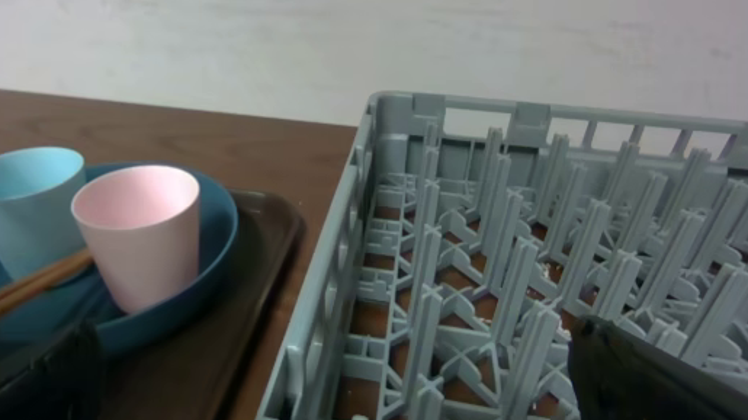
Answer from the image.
the pale-pink cup at pixel (137, 205) width, estimated (mm): 69
the brown tray at pixel (166, 394) depth estimate (mm): 276
